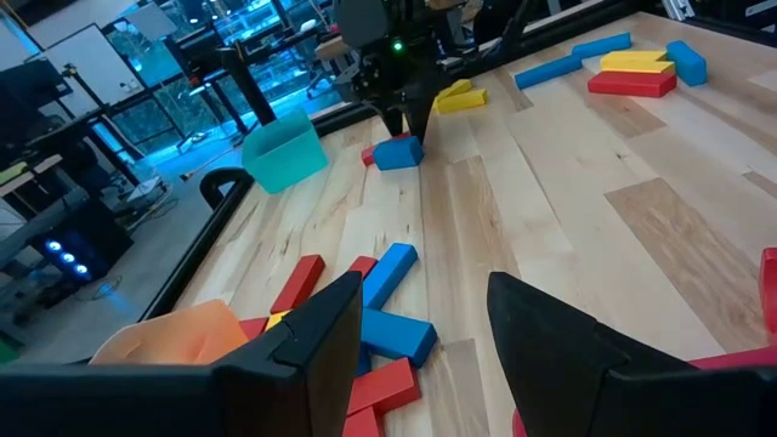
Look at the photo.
<question>Lining up with the blue block near [397, 335] — what's the left/right and up/down move for the gripper? Report lengths in inches. Digits only. Positive means left and up.</question>
<answer>(0.3, -4.7)</answer>
<question>Looking at this photo, what's the depth of the blue block near [397, 335]? Report lengths in inches. Digits only.</question>
<answer>11.3</answer>
<question>In this picture, the red block near [298, 289] is left of the gripper or right?</question>
<answer>left</answer>
<question>How far is the red block near [298, 289] in front of your fingers, counting only the gripper's forward direction? Report lengths in inches. Digits only.</question>
<answer>9.5</answer>
